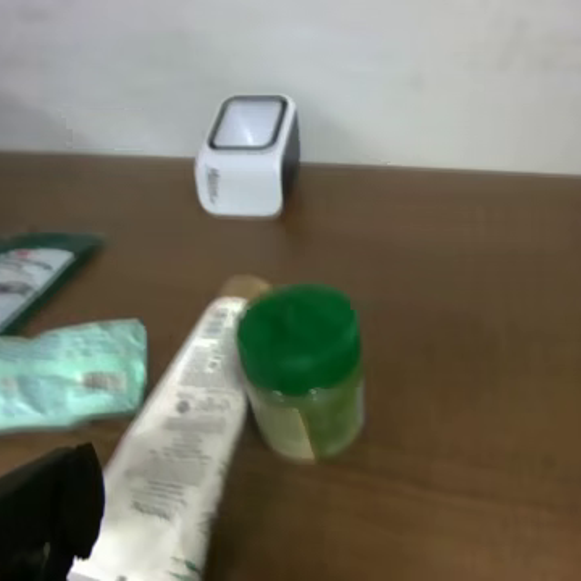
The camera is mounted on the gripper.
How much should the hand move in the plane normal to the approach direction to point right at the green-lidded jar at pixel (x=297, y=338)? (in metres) Go 0.026 metres to the left and 0.065 metres down.
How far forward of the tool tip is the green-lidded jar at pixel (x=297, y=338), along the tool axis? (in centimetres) Approximately 16.5 centimetres.
